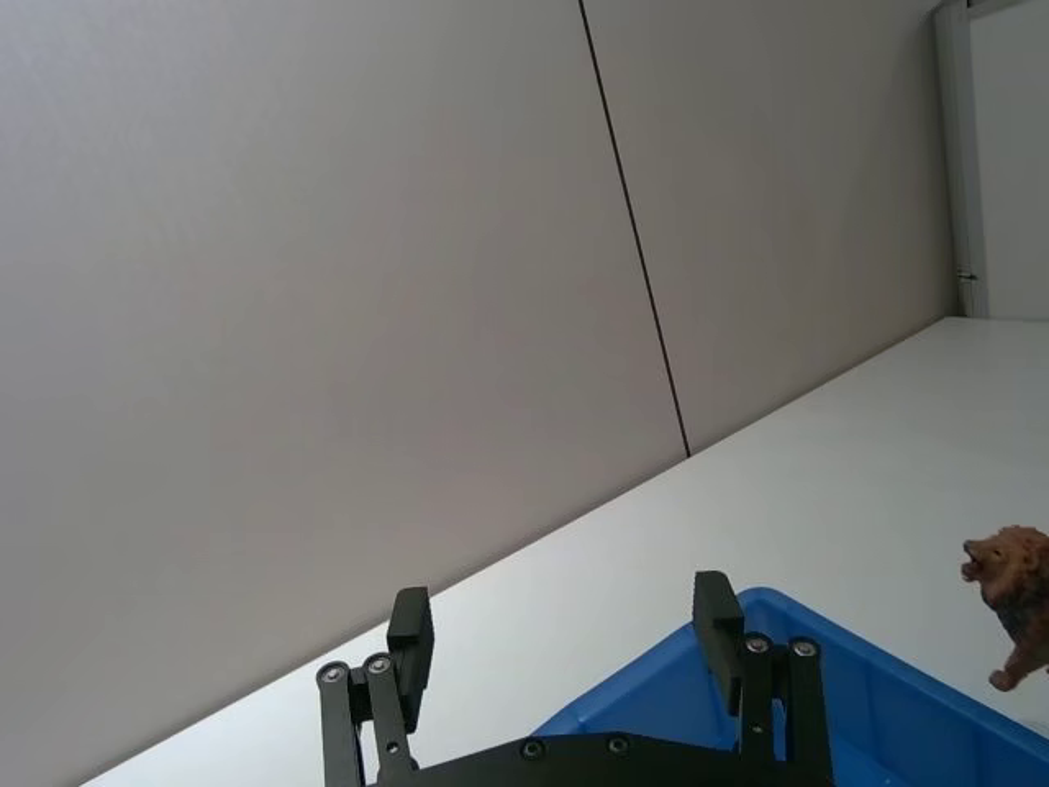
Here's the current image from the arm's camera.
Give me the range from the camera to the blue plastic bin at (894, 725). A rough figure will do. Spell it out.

Twenty-eight centimetres.

